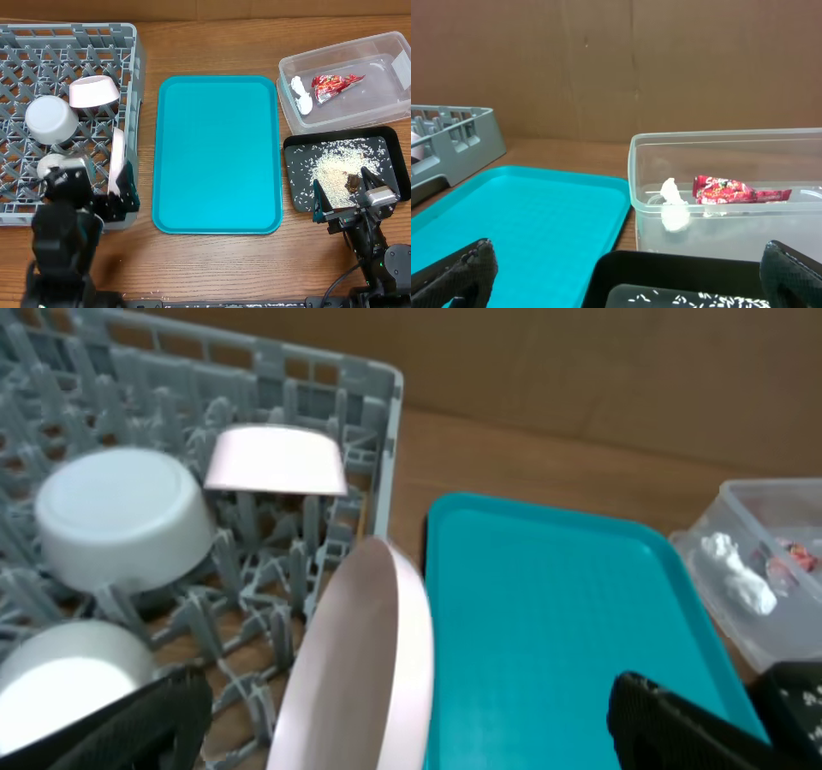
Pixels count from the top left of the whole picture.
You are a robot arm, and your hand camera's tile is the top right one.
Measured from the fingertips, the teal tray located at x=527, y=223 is 34.7 centimetres away.
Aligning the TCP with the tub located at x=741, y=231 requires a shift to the right.
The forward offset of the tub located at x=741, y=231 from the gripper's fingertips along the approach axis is 14.0 centimetres.
